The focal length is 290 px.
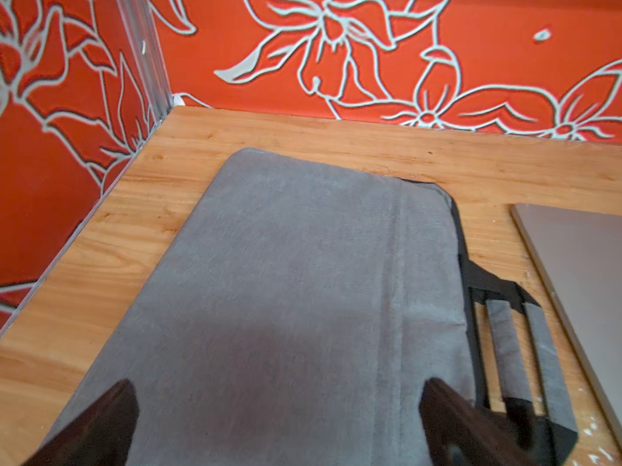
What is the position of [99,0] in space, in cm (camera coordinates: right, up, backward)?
(-28.9, 29.8, -36.2)

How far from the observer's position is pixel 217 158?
45.1cm

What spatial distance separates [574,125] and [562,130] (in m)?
0.02

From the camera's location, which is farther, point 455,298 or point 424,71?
point 424,71

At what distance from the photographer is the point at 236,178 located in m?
0.38

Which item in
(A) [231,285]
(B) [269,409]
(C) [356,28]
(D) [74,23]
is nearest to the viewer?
(B) [269,409]

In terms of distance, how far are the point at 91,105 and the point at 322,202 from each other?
342mm

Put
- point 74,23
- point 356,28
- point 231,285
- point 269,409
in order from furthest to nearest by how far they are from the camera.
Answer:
point 356,28
point 74,23
point 231,285
point 269,409

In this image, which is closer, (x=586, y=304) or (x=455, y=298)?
(x=455, y=298)

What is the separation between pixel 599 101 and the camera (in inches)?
21.03

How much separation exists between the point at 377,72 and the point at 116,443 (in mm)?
554

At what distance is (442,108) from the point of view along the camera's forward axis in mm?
550

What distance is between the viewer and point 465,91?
1.733ft

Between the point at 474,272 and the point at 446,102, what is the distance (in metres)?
0.34

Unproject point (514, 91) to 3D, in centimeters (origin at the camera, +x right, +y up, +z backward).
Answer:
(32.9, 21.8, -52.7)

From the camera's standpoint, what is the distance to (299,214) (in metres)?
0.34

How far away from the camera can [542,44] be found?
1.570 ft

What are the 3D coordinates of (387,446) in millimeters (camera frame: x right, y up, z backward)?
(51, -138, -214)

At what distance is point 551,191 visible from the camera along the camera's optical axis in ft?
1.51

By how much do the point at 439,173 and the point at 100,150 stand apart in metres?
0.50

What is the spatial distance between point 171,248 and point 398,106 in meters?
0.45

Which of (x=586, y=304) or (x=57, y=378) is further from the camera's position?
(x=586, y=304)

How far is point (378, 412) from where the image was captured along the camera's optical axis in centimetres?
22.5
